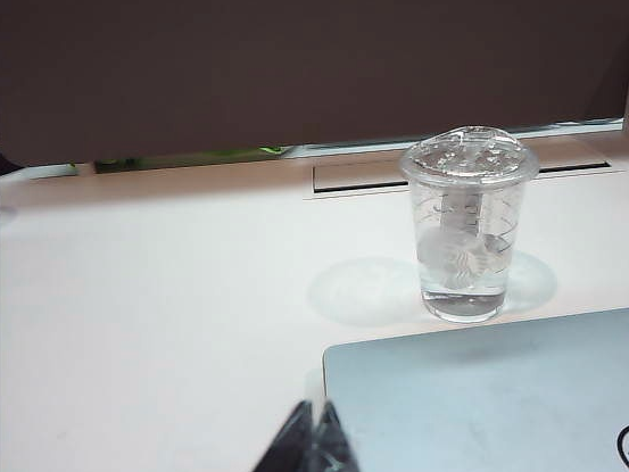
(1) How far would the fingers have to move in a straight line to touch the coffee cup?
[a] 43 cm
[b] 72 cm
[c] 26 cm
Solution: c
